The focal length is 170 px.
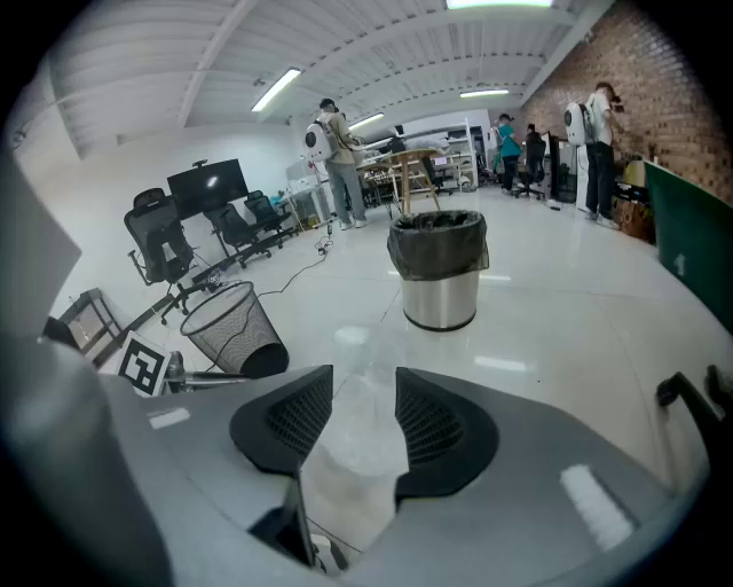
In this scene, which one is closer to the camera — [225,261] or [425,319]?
[425,319]

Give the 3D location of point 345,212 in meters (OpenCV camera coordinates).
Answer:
(-0.281, -1.028, 2.240)

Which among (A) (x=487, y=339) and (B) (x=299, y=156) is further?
(B) (x=299, y=156)

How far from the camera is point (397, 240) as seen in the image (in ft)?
1.38

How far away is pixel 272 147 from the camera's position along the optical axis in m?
3.05

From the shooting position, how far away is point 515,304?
475 mm

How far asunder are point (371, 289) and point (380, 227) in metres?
1.34

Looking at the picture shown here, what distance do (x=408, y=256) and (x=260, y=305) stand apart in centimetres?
42.8

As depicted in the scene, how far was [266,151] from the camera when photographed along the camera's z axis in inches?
116.80

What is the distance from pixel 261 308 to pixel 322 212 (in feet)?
10.94

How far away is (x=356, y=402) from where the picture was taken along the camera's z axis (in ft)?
1.15

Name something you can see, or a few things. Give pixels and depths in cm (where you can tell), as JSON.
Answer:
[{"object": "mesh wastebasket", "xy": [235, 327]}, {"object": "bag", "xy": [356, 357], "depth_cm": 47.2}]

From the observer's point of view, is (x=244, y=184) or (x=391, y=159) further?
(x=244, y=184)

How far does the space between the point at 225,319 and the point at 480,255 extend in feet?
2.03

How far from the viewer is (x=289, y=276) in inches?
46.77

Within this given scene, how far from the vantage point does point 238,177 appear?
2.27 metres

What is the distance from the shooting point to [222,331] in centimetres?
34.2

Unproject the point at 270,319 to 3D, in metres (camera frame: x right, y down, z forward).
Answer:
(-0.449, 0.148, 0.751)
